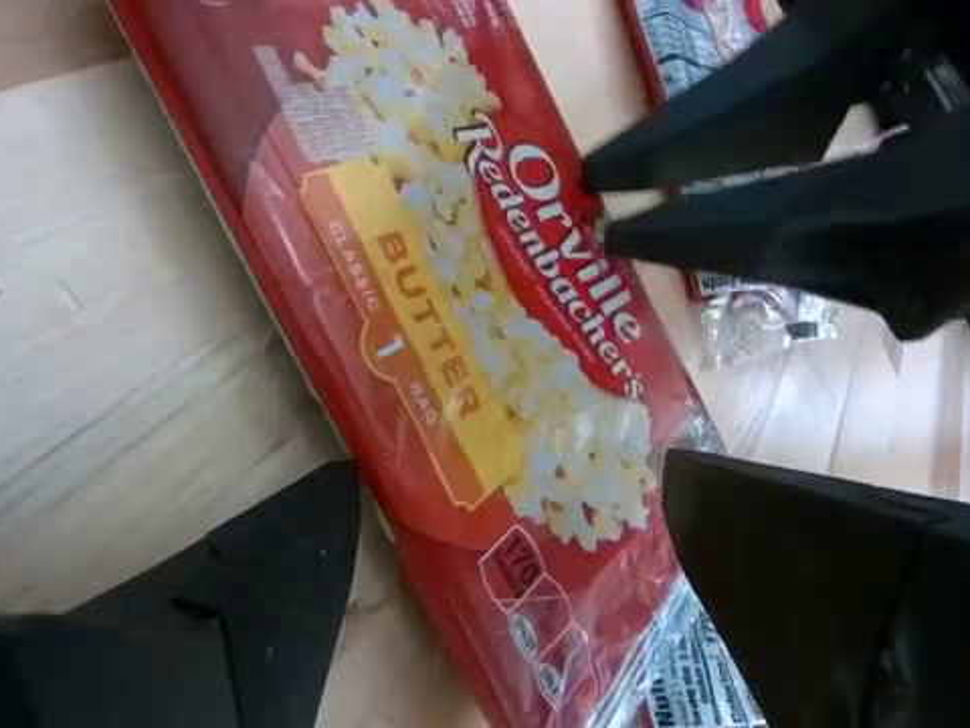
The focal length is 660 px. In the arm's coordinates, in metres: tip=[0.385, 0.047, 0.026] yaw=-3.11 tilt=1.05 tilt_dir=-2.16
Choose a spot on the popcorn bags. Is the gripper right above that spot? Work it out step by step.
Popcorn bags: pixel (463, 385)
Spot straight below the gripper: (482, 490)
Offset right in the image ≈ -0.005 m
Offset up in the image ≈ 0.018 m
Image right, in the arm's axes = (cos(yaw), sin(yaw)) = (cos(-3.11), sin(-3.11)) = (-1.000, -0.032)
Image up, in the arm's axes = (-sin(yaw), cos(yaw)) = (0.032, -1.000)
Move = offset right × image right + offset up × image up = -0.005 × (-1.000, -0.032) + 0.018 × (0.032, -1.000) = (0.006, -0.018) m
New position = tip + move = (0.385, 0.047) + (0.006, -0.018) = (0.391, 0.029) m
Distance to move = √(0.006² + (-0.018)²) = 0.019 m
Lined up (within 0.02 m)? 0.019 < 0.02, so yes
